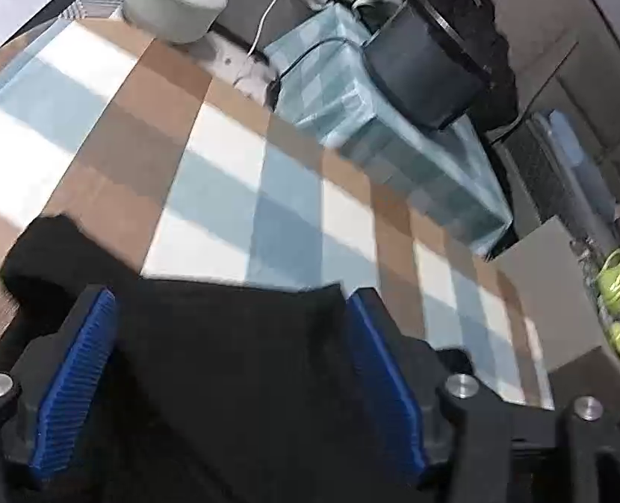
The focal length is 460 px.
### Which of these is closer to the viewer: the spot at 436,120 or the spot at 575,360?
the spot at 575,360

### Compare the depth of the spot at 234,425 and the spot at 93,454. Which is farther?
the spot at 234,425

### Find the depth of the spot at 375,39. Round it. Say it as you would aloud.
one hundred twelve centimetres

